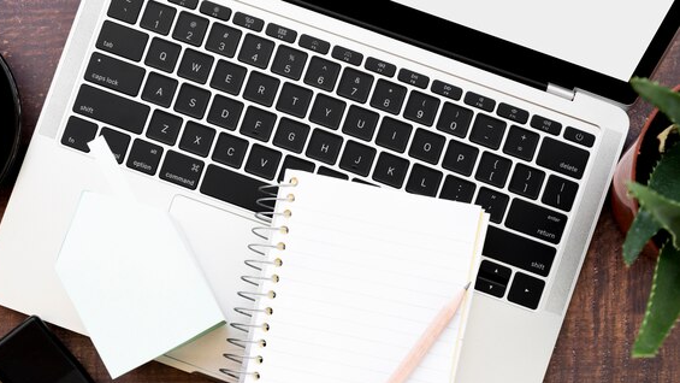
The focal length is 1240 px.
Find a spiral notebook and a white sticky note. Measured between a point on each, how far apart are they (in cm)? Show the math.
Spiral notebook: pixel (350, 322), depth ≈ 64.8 cm
White sticky note: pixel (132, 281), depth ≈ 66.9 cm
Offset across the image ≈ 11.9 cm
Depth offset = 66.9 - 64.8 = 2.1 cm
Straight-line distance = sqrt(offset across the image^2 + depth offset^2) = sqrt(11.9^2 + 2.1^2) = 12.1 cm
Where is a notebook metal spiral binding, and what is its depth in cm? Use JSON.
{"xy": [253, 298], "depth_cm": 67.3}
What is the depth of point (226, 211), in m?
0.677
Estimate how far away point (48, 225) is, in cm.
68.2
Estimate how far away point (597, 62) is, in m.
0.665
